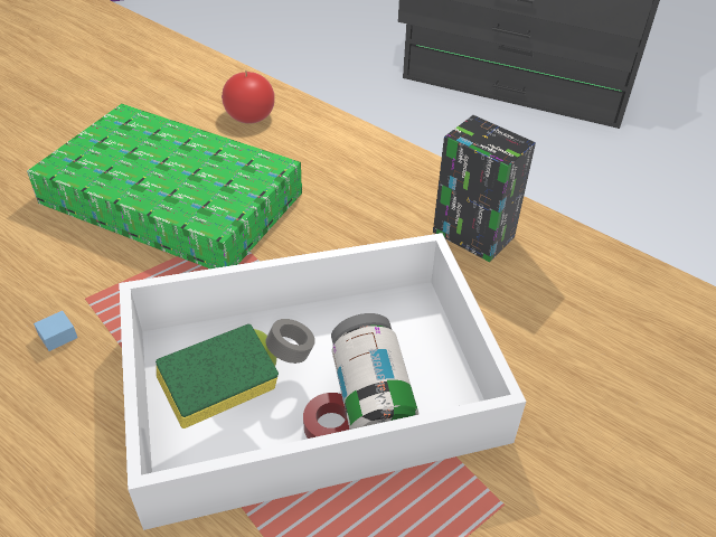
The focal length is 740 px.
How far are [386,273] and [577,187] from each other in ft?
4.52

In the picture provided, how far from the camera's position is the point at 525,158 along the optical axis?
908 mm

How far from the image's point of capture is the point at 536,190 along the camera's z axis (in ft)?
6.95

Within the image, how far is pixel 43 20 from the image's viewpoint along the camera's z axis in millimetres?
1435

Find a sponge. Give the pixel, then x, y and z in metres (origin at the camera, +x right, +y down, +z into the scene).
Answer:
[216, 375], at (-0.137, 0.104, 0.730)

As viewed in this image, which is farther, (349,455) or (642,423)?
(642,423)

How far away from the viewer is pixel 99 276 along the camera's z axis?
95.3 cm

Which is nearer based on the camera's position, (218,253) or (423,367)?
(423,367)

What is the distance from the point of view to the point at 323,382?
0.84 meters

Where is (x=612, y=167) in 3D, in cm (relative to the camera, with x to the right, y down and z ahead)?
(77.1, -30.7, 220.9)

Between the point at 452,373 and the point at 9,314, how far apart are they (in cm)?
52.7

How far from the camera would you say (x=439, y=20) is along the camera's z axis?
2177mm

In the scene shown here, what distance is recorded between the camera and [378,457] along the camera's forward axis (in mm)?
733

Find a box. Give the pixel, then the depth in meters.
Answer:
(169, 186), 0.995 meters

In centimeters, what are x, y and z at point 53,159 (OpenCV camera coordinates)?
(-41.1, -14.7, 103.0)

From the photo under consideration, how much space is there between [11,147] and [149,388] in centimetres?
53.2

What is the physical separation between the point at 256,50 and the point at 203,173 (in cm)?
176.4

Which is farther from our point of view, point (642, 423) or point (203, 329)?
point (203, 329)

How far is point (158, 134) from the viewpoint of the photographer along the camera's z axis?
1078 mm
